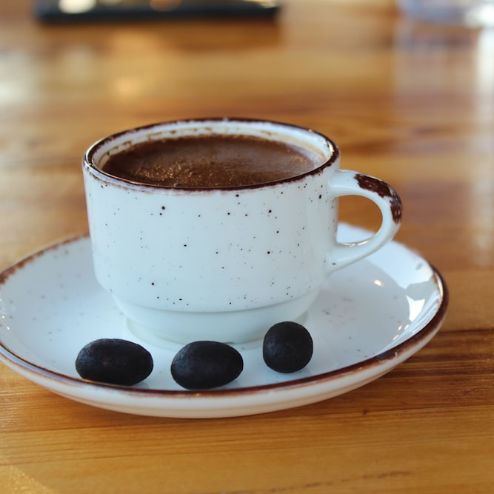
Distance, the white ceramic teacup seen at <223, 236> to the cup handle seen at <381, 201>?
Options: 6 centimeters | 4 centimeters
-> 4 centimeters
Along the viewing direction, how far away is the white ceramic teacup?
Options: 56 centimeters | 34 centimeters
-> 34 centimeters
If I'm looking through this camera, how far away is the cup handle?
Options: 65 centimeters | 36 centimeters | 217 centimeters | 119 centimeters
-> 36 centimeters
